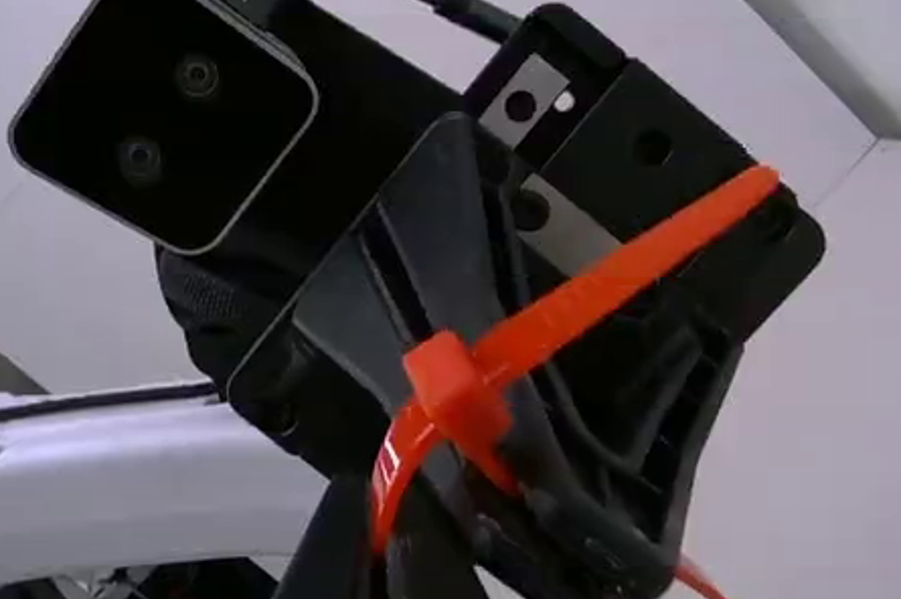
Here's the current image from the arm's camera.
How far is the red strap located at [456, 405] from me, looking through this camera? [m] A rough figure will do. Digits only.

0.08

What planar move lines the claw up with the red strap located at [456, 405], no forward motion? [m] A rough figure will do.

right by 0.01, then up by 0.02

